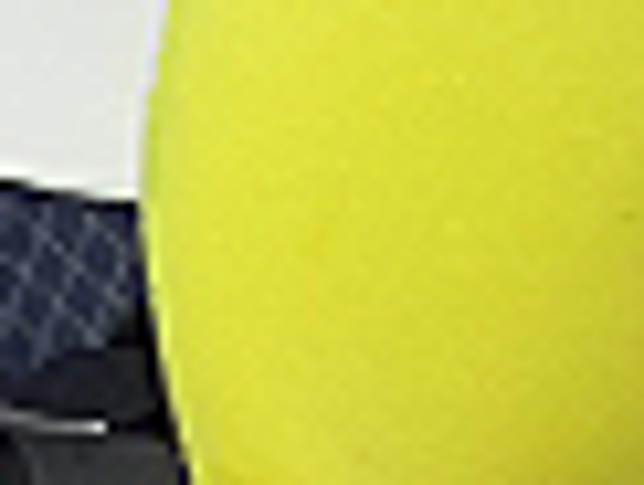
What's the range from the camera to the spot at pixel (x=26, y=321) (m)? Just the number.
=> 0.981
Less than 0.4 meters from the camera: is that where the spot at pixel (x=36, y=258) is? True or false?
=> False
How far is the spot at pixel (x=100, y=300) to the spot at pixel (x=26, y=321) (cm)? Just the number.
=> 10.8
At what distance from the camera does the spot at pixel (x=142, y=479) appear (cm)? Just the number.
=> 54.3
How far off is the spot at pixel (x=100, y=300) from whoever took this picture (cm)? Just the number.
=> 92.4
